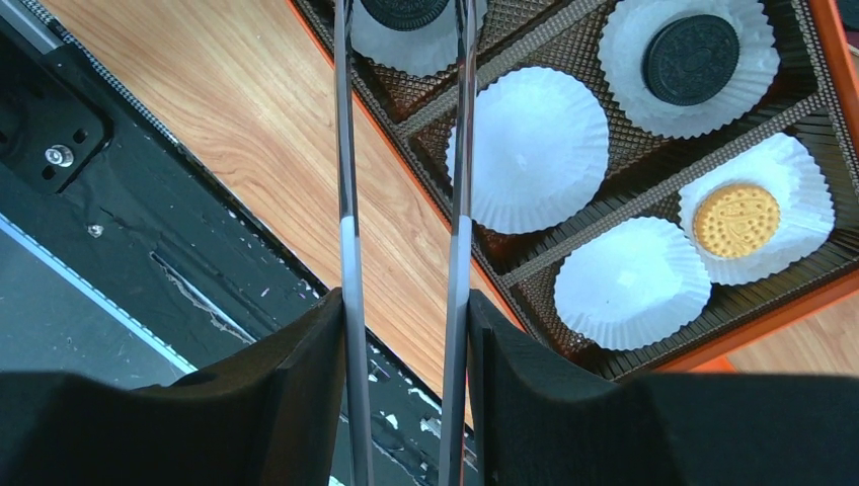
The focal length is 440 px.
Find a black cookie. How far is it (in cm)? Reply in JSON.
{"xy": [693, 50], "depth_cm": 23.4}
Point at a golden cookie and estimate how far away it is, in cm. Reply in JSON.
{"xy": [737, 215], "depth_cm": 27.0}
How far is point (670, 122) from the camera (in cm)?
24.2
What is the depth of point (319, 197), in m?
0.29
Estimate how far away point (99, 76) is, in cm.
26.5
